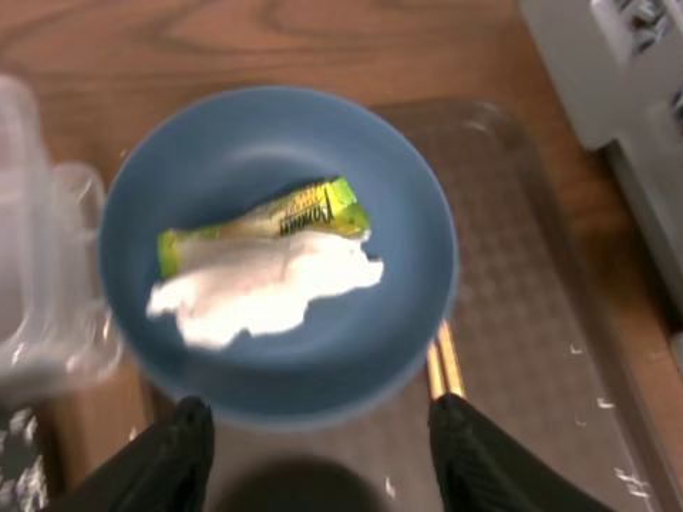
Question: How far would the fingers have to move in a straight line to touch the white tissue?
Answer: about 17.0 centimeters

Question: Need the vertical delta between the gripper's pointing axis and the light-blue bowl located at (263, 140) in gripper coordinates.
Answer: 0.7 centimeters up

Question: Is the light-blue bowl left or right of the robot hand?
Answer: left

Question: how far till the fingertips are even with the light-blue bowl
Answer: about 23.8 centimeters

